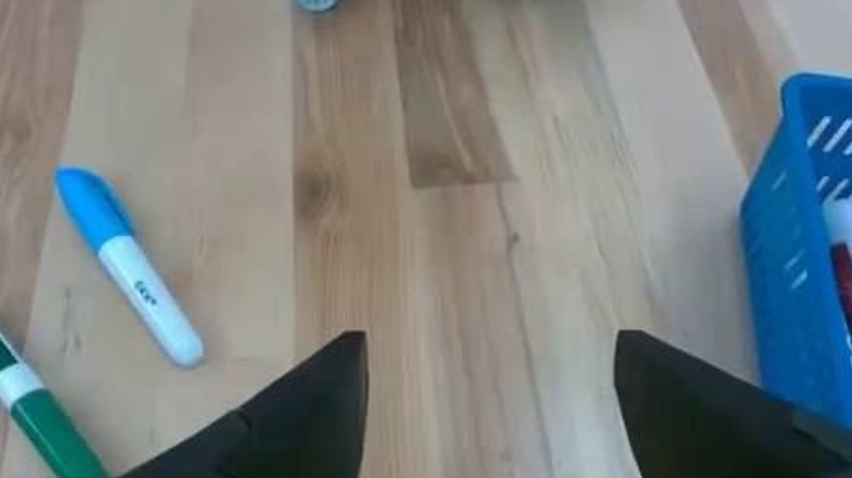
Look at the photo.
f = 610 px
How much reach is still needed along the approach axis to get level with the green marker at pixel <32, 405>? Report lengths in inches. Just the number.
2.1

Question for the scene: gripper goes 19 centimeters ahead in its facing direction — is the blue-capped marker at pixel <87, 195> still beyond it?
no

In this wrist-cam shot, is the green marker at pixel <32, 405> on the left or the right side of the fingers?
left

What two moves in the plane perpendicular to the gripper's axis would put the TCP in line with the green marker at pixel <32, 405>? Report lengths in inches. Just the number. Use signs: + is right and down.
(-5.1, 2.0)

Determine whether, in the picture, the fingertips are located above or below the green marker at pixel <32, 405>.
above

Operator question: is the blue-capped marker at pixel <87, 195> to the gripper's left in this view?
yes

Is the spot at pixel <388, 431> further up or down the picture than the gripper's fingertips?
down

